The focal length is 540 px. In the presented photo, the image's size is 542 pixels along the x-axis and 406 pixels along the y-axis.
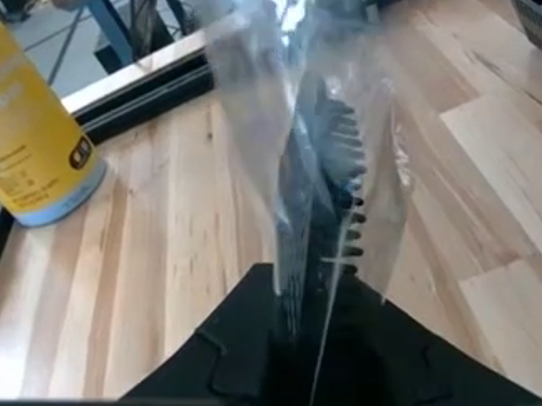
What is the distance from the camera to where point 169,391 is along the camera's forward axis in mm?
60

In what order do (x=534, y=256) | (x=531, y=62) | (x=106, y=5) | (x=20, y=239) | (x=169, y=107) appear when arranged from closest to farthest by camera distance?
(x=534, y=256), (x=531, y=62), (x=20, y=239), (x=169, y=107), (x=106, y=5)

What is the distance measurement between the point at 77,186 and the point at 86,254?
0.285 feet

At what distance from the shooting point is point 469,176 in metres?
0.340

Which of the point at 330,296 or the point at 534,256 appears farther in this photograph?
the point at 534,256

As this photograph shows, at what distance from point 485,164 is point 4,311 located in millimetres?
389

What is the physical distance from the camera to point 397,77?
0.451 m

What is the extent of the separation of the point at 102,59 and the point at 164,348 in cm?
195.3

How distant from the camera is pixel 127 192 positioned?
0.499 meters

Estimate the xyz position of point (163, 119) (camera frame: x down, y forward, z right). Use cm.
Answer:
(-9.0, 58.1, -11.7)

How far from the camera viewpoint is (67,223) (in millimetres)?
507

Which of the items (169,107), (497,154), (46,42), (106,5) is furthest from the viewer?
(46,42)

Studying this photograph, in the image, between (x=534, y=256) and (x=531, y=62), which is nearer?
(x=534, y=256)

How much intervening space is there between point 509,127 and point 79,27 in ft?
14.837

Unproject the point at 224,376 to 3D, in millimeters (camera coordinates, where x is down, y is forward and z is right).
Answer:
(20, 63, -5)

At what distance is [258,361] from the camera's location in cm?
6.8

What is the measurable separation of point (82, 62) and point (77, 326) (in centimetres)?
363.0

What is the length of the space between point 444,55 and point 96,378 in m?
0.359

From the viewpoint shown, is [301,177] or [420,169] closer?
[301,177]

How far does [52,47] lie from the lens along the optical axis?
166.35 inches

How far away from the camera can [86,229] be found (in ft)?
1.587

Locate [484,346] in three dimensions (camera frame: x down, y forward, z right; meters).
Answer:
(0.068, 0.257, 0.100)

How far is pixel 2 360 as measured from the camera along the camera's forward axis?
399mm
